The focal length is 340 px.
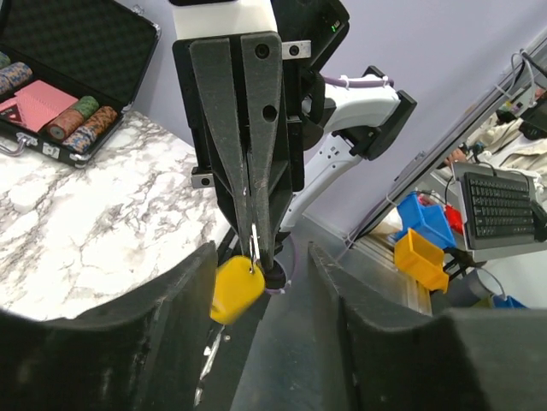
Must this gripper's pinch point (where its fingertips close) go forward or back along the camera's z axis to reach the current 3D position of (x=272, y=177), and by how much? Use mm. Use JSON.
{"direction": "forward", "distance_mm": 51}

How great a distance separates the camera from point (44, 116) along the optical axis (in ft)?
2.211

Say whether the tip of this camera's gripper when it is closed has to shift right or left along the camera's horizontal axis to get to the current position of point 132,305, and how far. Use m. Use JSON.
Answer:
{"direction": "left", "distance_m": 0.029}

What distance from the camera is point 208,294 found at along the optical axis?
14.0 centimetres

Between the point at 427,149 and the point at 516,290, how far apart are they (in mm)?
2334

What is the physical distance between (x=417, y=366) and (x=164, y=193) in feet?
2.443

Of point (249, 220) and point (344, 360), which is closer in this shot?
point (344, 360)

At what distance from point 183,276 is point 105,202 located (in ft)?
2.039

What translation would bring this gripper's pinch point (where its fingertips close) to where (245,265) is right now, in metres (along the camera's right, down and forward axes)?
(-0.008, 0.008, 0.016)

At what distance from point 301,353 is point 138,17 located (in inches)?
31.41

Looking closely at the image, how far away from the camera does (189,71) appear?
0.190 metres

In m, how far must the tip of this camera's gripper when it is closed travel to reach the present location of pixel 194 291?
0.040

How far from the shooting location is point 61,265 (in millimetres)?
528

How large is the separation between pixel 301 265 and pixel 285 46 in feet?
2.147

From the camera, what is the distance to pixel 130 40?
758 millimetres

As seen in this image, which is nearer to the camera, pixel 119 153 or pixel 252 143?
pixel 252 143

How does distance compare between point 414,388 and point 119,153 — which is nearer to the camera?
point 414,388

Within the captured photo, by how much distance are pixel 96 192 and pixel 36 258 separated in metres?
0.176

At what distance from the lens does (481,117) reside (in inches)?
27.66

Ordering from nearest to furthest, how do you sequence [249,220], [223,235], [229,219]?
1. [249,220]
2. [229,219]
3. [223,235]

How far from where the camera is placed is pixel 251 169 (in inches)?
6.95

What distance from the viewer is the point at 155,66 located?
845 millimetres

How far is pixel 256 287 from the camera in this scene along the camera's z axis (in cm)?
16.6

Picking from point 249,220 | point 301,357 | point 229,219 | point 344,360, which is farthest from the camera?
point 301,357

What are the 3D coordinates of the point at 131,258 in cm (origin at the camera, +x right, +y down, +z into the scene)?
(-26.0, 8.7, 59.9)

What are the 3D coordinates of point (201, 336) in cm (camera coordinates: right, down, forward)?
(-2.9, 4.9, 12.8)

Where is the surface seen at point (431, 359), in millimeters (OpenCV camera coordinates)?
(20, 20, 44)
